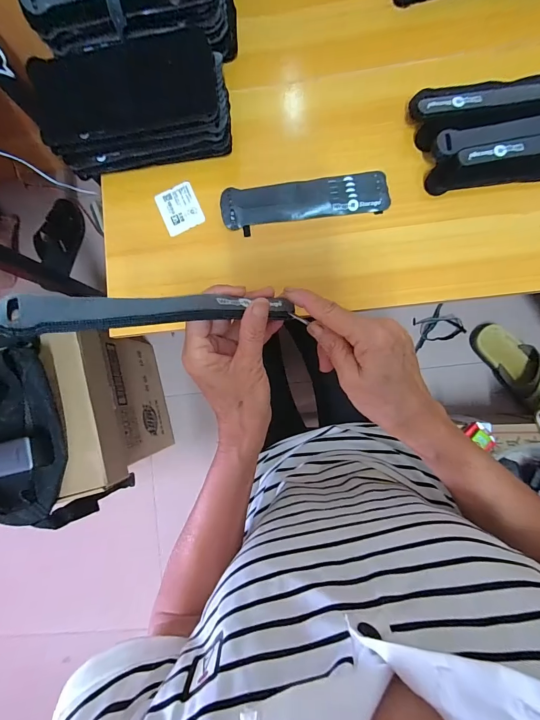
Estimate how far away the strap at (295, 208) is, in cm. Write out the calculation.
Endpoints: (221, 215), (390, 196)
Physical span: about 20.6 cm
Apparent span = sqrt((390 - 221)^2 + (215 - 196)^2) = 170 px
Focal length: about 350 px
Depth = focal length * physical span / apparent span = 350 * 20.6 / 170 = 42.4 cm
